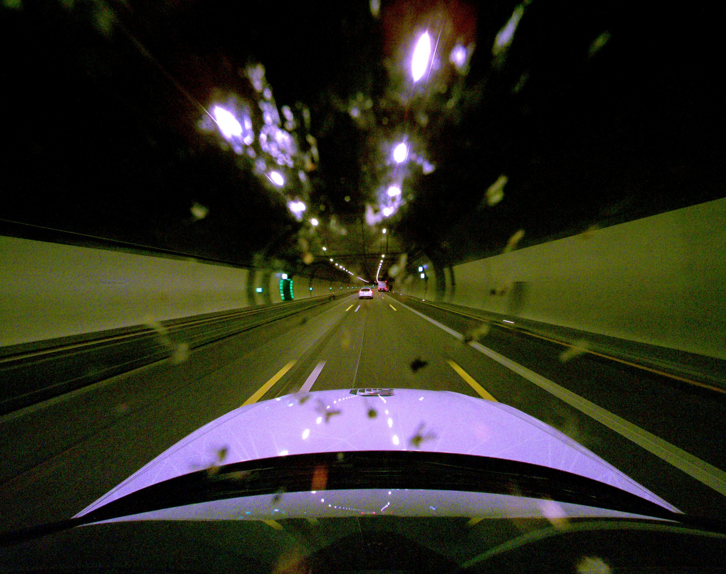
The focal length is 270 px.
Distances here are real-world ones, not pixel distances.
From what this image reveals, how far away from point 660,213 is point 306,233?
23277 mm

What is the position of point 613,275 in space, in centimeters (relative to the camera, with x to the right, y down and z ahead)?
(682, -26, 754)

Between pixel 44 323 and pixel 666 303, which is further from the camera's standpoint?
pixel 44 323

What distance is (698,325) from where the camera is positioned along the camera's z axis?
5493mm

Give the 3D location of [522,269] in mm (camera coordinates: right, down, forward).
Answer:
(6854, -689, 12077)

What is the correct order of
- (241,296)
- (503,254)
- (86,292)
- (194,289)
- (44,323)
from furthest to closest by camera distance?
(241,296) → (194,289) → (503,254) → (86,292) → (44,323)

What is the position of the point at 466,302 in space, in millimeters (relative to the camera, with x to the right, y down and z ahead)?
(6729, 1162, 18600)

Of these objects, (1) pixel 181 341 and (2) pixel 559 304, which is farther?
(2) pixel 559 304

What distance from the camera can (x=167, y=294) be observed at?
13453 mm

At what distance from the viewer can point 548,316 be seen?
10035 millimetres

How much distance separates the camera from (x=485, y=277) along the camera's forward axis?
16.0m

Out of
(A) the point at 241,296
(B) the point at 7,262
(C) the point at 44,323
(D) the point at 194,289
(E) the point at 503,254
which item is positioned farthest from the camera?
(A) the point at 241,296

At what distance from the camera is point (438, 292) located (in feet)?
82.7

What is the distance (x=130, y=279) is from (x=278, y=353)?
9.43m

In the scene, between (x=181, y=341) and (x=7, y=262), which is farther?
(x=7, y=262)

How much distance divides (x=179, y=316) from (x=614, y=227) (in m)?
17.8

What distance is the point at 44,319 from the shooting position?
831 centimetres

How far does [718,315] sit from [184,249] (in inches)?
731

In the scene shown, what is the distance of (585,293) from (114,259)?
16803 mm

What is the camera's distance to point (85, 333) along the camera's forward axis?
30.5 ft

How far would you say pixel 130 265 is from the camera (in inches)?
443

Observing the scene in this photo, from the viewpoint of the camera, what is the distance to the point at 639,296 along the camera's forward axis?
680cm

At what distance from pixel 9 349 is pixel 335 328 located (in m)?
8.60
